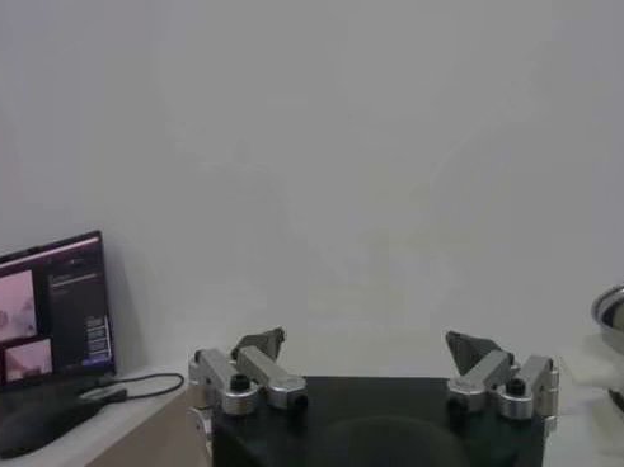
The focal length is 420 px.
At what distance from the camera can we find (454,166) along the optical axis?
60.6cm

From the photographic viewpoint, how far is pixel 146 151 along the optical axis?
2.423 feet

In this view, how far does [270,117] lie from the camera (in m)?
0.68

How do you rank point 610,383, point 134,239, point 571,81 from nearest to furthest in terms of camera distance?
point 610,383 < point 571,81 < point 134,239

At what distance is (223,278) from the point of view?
2.317 feet

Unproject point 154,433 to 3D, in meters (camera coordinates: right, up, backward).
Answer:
(-0.190, -0.243, -0.523)

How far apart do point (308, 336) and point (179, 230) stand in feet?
0.92

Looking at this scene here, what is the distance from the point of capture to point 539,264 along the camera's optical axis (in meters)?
0.58

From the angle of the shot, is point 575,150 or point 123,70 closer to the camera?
point 575,150

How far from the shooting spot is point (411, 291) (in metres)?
0.63

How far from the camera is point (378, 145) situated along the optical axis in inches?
25.03

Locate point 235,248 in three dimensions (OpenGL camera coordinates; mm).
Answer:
(-123, -24, -699)

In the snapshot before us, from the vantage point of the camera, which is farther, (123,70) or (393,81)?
(123,70)

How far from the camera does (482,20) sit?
1.951 ft

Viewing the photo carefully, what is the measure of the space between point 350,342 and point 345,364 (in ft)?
0.13

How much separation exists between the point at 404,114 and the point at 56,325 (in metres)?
0.68

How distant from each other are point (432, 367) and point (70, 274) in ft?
2.04

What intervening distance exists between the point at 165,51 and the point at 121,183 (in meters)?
0.24

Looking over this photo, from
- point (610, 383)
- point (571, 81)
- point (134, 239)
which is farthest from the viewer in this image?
point (134, 239)

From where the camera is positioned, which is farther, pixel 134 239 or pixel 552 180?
pixel 134 239

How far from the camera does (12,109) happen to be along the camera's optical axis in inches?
31.83

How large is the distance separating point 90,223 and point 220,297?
27.1 centimetres

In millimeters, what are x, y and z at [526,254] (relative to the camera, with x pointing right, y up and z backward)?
(313, -31, -581)
